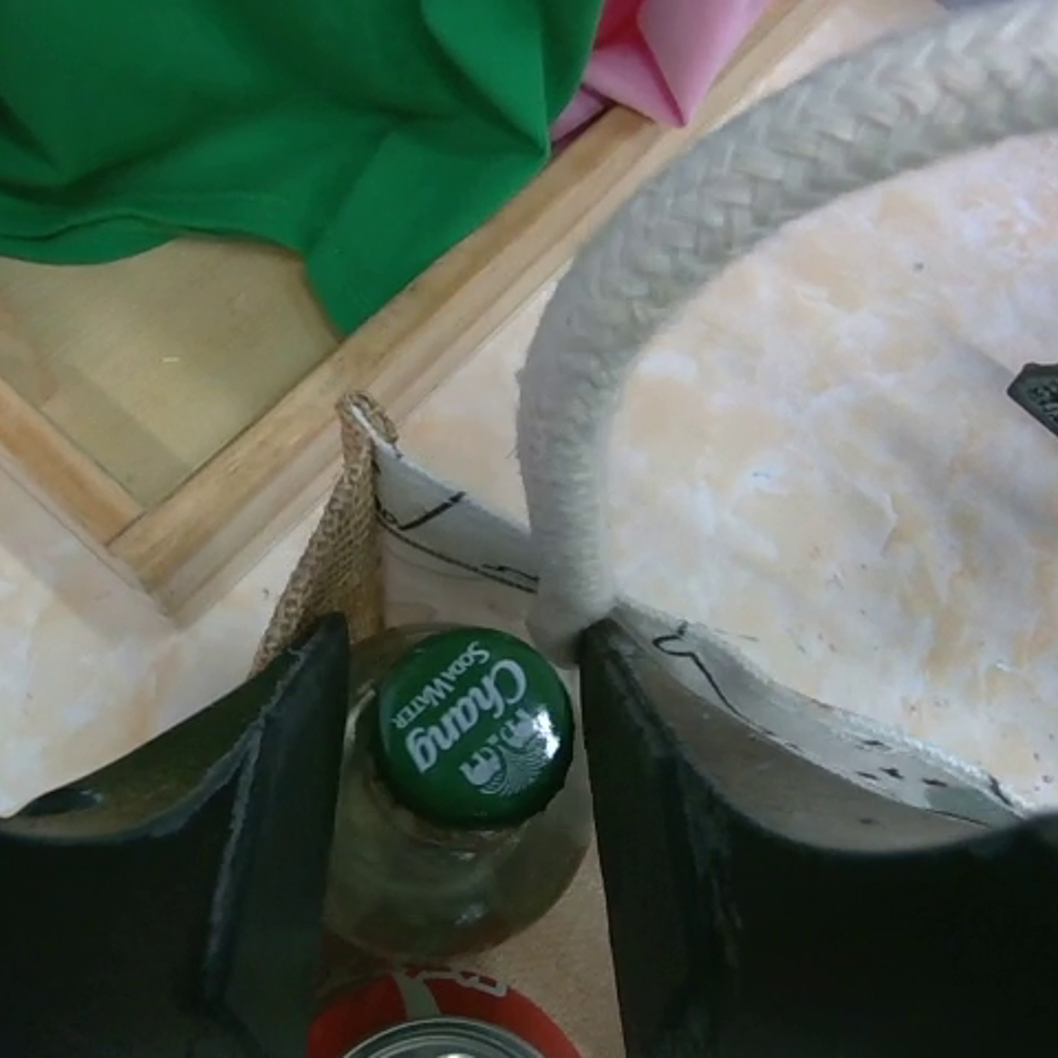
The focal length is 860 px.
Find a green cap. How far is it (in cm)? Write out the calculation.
Location: (472, 706)
Edge pixels: (473, 629), (473, 827)
Size in pixels = 827 − 629 = 198 px
Physical size ≈ 2.6 cm
Depth = focal length × physical size / size in pixels = 860 × 2.6 / 198 = 11.3 cm
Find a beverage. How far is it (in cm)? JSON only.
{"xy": [461, 838], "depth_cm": 11.8}
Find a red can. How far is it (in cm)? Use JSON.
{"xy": [466, 1012], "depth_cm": 14.8}
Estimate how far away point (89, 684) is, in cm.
27.1
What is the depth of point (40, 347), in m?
0.31
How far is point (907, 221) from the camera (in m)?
0.39
